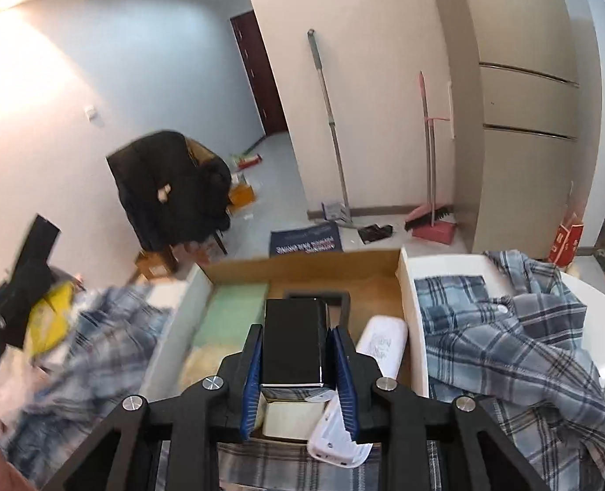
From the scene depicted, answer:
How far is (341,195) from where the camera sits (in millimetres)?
1653

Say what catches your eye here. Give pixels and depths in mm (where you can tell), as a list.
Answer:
- tabletop (603, 348)
- glossy black box (294, 343): 102 mm
- cardboard box (383, 269): 276 mm
- white case (383, 343): 200 mm

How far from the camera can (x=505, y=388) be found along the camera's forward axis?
0.475 feet

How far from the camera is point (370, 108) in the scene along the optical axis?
1268 mm

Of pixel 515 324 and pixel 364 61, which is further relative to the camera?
pixel 364 61

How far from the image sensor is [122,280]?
163.2cm

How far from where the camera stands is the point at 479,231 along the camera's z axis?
1.062 meters

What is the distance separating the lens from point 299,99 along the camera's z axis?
1.329 metres

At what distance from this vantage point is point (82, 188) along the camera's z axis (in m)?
1.307

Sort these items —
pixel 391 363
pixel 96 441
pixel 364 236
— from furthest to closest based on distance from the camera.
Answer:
pixel 364 236
pixel 391 363
pixel 96 441

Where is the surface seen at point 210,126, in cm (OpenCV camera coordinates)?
(-102.2, -136.9, 273.0)

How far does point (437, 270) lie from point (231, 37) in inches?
169.35

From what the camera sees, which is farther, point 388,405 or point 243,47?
point 243,47

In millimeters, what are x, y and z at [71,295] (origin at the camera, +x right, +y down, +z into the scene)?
(-455, 90, 381)

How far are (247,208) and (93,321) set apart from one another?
1924mm

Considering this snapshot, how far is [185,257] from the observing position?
5.930 ft

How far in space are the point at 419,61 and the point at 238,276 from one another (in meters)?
1.384

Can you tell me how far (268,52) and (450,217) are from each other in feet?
4.600
